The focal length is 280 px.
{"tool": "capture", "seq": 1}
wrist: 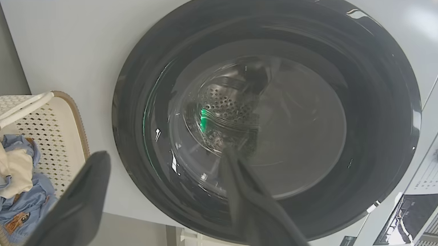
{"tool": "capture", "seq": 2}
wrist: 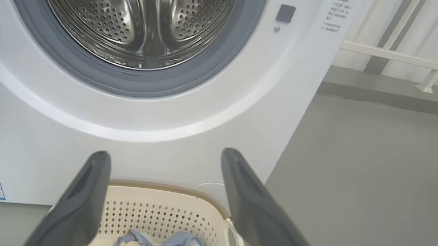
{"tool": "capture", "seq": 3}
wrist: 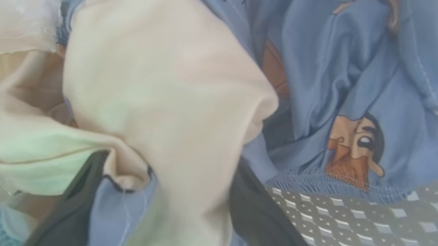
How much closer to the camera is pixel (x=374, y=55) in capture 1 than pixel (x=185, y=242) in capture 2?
12.1 centimeters.
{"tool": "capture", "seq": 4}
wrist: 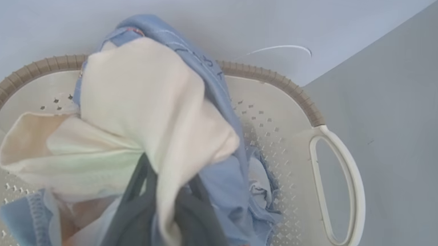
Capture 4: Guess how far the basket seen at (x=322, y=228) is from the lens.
26.7 centimeters.
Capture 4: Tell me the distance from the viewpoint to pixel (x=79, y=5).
17.6 centimeters.
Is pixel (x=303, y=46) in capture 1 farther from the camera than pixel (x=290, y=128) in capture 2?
No.
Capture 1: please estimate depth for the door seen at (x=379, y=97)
40.5 centimeters.
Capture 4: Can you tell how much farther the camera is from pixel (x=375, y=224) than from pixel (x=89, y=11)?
25.5 centimeters.
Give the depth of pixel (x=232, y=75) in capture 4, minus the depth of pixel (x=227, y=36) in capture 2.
-12.2 centimeters.
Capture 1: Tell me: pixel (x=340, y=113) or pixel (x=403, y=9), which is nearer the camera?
Pixel (x=403, y=9).
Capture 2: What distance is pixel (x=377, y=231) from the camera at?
76.4 centimeters.
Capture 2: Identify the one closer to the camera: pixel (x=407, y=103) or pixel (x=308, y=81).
Pixel (x=308, y=81).
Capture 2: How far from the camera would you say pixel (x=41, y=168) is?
45.9 centimeters.
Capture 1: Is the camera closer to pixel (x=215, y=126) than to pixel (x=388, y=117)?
No.
